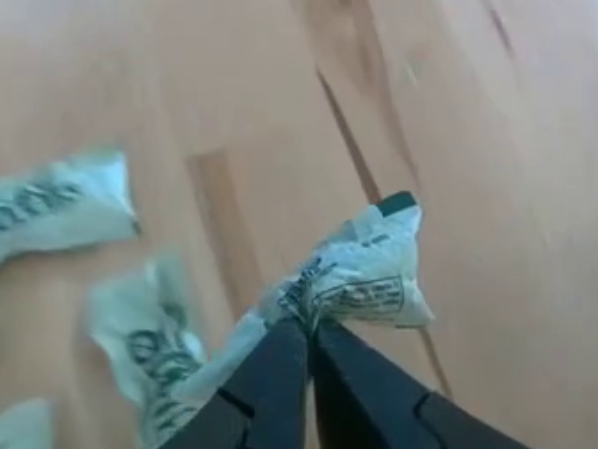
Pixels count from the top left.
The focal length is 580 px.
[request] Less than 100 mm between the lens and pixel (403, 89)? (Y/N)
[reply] N
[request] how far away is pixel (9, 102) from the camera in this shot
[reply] 163 mm
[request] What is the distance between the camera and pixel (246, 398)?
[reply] 72 mm
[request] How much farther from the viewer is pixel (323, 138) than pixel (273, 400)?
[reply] 90 mm
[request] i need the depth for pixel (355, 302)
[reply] 114 mm
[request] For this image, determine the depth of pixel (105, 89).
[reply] 166 mm
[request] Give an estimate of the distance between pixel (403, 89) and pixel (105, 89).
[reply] 85 mm
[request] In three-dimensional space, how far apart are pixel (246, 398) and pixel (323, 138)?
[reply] 102 mm
